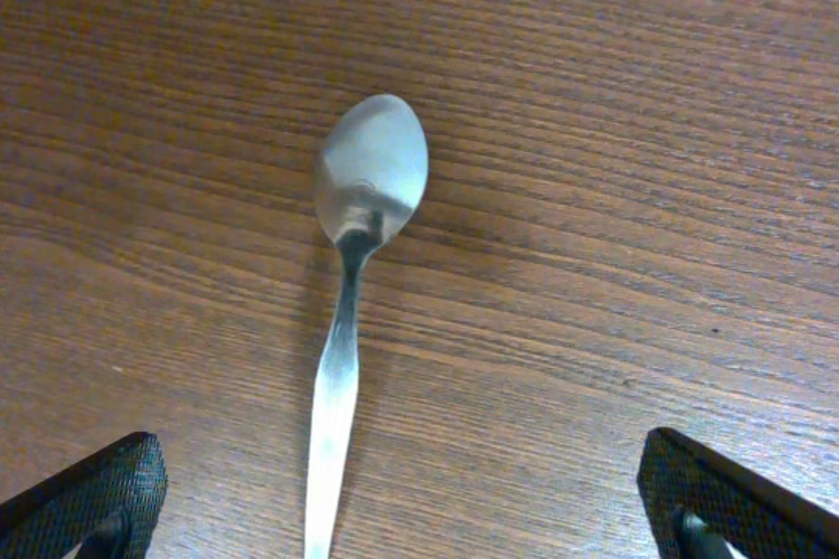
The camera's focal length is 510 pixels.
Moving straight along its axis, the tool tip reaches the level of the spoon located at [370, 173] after 5.2 cm.
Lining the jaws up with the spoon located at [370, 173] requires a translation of 0.8 cm to the left and 4.1 cm up.
